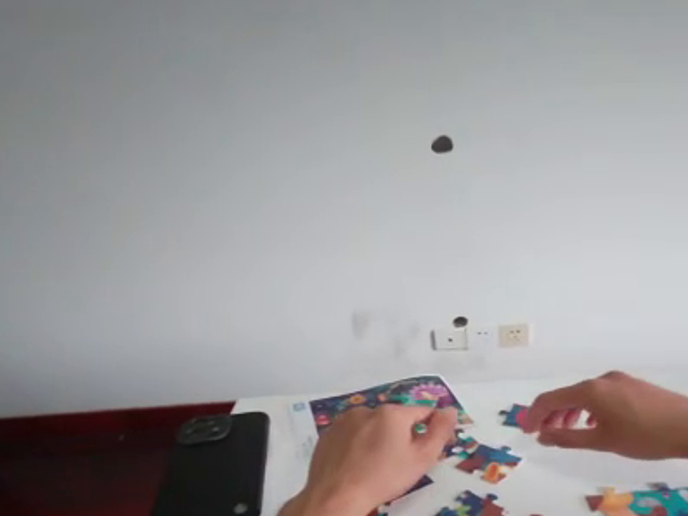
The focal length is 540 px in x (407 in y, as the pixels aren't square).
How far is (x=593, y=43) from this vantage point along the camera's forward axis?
1.17m

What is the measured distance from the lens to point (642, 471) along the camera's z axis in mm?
376

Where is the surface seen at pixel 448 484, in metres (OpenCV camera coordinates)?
(0.085, 0.249, 0.403)

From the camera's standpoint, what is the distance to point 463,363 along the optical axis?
1.41m

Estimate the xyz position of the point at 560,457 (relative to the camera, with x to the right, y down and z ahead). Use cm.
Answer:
(19.0, 22.8, 41.4)

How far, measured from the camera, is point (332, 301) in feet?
4.85

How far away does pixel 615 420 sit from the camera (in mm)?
324

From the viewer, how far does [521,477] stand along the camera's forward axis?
396mm

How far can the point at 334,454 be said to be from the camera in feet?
1.18

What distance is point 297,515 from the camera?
311mm

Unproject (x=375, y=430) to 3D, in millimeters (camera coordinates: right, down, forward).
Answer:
(20, 158, 356)

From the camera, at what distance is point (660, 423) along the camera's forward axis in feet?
0.97
